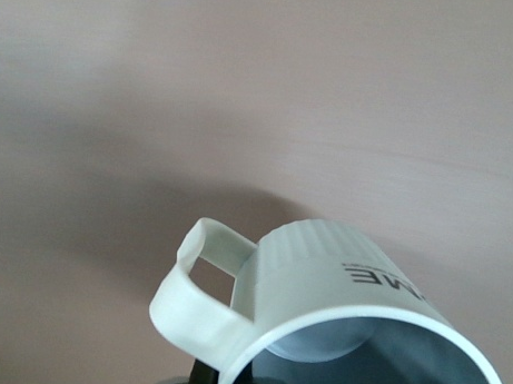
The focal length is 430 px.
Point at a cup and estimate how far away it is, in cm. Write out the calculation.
Location: (323, 315)
Edges: (169, 341), (469, 341)
Apparent size = 469 − 169 = 300 px
Physical size ≈ 8.2 cm
Distance from the camera = focal length × physical size ÷ apparent size = 430 × 8.2 ÷ 300 = 11.8 cm
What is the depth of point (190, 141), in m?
0.261
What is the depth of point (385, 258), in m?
0.168
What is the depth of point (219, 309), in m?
0.123
